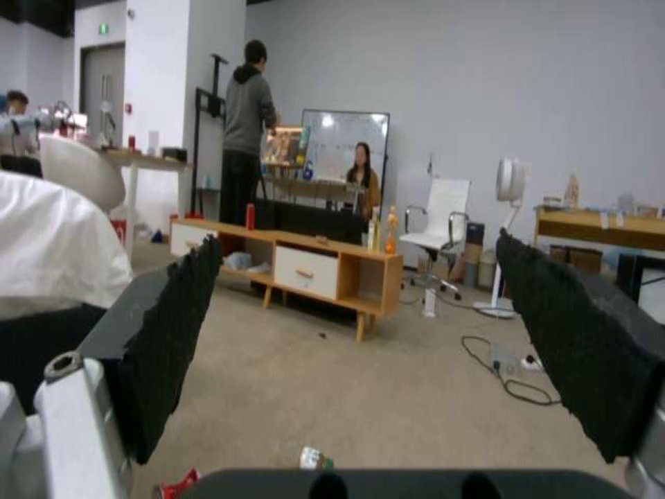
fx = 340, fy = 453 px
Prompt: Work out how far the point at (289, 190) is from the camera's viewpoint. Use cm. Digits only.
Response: 357.6

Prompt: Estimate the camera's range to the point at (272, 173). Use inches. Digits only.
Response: 142.7

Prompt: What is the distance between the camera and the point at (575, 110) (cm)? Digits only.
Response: 380.0

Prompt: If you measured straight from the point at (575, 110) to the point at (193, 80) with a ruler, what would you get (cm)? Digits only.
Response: 445.2

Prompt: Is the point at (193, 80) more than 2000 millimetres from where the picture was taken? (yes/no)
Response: yes

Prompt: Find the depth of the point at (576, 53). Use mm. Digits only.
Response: 3775

